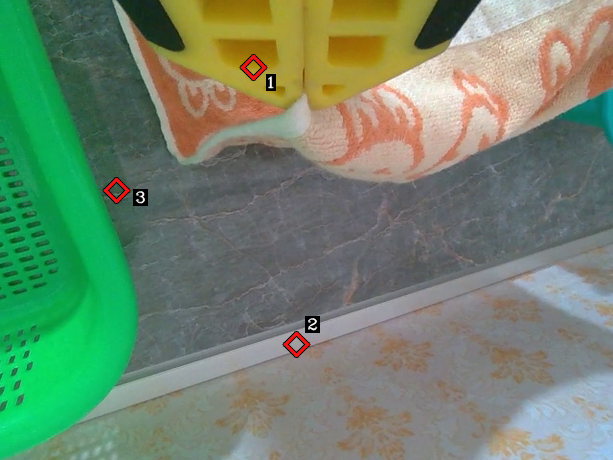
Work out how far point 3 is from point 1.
218 mm.

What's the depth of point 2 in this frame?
346 mm.

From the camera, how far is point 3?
254 mm.

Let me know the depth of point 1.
71 mm.

